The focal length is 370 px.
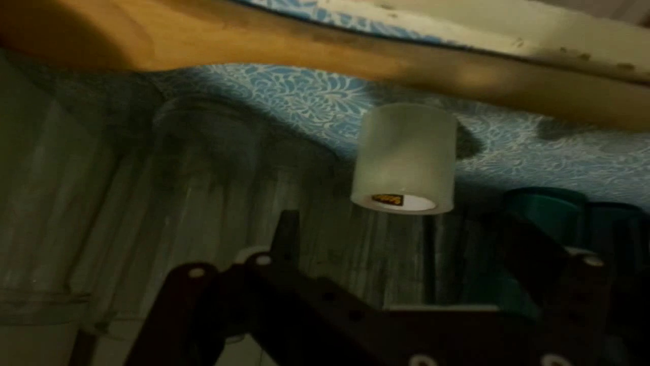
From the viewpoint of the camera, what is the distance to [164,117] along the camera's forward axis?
22.4cm

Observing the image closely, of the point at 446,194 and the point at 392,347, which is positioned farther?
the point at 446,194

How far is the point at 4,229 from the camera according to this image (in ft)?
0.601

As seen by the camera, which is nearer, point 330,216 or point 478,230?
point 330,216

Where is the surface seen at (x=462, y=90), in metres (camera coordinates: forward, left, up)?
(0.159, -0.057, 0.040)

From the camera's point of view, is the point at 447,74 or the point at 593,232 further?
the point at 593,232

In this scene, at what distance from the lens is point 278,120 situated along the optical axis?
0.243m

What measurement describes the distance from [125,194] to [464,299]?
0.274 metres

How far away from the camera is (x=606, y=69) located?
0.497 feet

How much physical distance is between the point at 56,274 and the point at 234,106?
0.427ft

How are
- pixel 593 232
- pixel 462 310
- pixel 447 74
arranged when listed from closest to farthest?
pixel 462 310 → pixel 447 74 → pixel 593 232

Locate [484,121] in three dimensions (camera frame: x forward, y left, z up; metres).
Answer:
(0.209, -0.087, 0.035)

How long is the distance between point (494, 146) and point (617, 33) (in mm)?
100

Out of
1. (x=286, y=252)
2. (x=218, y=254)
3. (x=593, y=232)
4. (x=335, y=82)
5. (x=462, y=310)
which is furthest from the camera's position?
(x=593, y=232)

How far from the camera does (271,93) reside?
0.681 ft

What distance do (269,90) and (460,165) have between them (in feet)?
0.525

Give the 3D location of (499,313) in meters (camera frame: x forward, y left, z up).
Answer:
(0.095, -0.044, -0.033)

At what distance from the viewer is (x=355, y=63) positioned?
0.488ft

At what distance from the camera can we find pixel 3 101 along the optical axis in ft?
0.679

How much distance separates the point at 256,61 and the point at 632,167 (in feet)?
0.819

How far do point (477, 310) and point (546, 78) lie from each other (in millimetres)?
108

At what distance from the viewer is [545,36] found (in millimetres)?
145

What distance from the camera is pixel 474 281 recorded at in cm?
31.6
